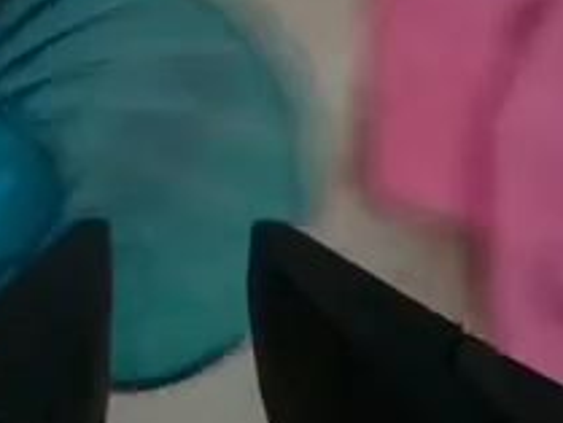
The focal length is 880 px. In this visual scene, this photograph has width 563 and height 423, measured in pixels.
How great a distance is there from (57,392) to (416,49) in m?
0.37

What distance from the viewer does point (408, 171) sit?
0.41m

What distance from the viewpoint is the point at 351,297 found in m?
0.09

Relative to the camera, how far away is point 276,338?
0.10m

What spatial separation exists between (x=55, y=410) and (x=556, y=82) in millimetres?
426

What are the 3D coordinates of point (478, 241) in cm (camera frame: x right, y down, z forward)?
(8.9, 1.2, 43.7)

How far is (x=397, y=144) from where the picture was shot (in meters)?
0.41

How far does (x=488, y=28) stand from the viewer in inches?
17.36

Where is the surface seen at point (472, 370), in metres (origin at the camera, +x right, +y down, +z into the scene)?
(0.014, 0.012, 0.073)

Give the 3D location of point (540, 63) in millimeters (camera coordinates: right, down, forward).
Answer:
(123, -73, 453)

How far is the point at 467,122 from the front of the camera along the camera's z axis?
1.403 ft

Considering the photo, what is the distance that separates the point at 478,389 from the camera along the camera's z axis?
0.07 meters

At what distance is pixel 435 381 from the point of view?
0.07 metres

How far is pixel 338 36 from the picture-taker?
40.5 cm

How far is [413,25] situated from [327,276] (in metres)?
0.35
